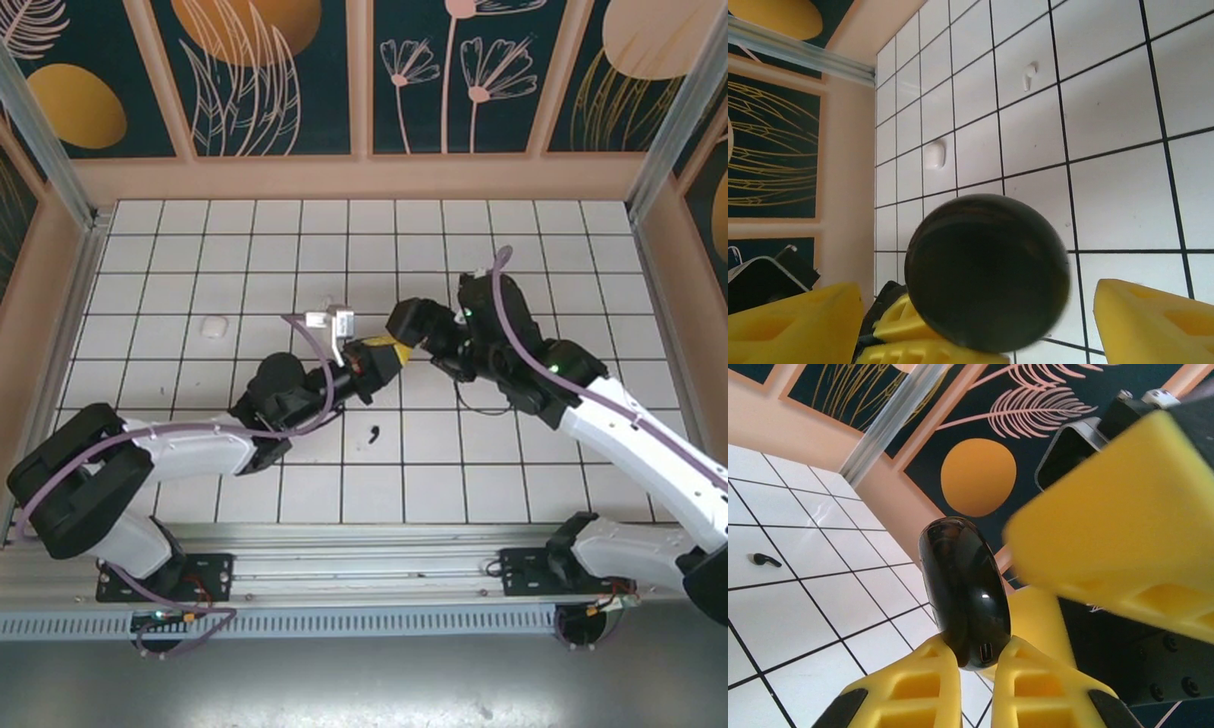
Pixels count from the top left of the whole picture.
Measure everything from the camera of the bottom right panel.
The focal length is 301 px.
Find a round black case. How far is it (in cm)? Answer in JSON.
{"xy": [963, 591], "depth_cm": 7.6}
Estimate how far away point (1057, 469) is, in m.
0.164
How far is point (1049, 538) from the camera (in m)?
0.060
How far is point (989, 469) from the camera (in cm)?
66.8
